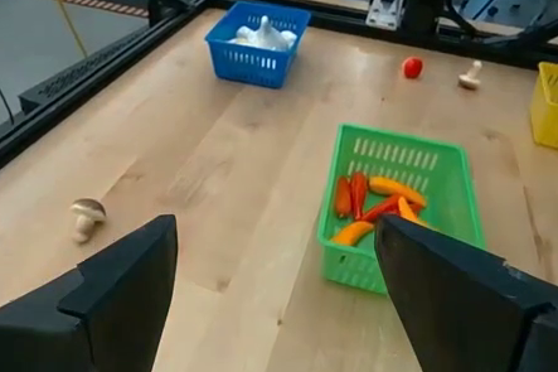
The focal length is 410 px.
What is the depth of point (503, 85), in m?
0.570
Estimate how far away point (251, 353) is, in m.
0.272
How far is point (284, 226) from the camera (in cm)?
35.9
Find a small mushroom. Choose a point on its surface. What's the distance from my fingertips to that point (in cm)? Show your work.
Where the fingertips would meet: pixel (276, 240), depth: about 11.0 cm
Small mushroom: pixel (91, 213), depth: about 33.1 cm
Ahead = object depth - fingertip depth = 33.1 - 11.0 = 22.1 cm
Right of the fingertips: about -13.0 cm
Down from the fingertips: about 1.7 cm
Total distance = sqrt(ahead^2 + right^2 + down^2) = sqrt(22.1^2 + (-13.0)^2 + 1.7^2) = 25.7 cm
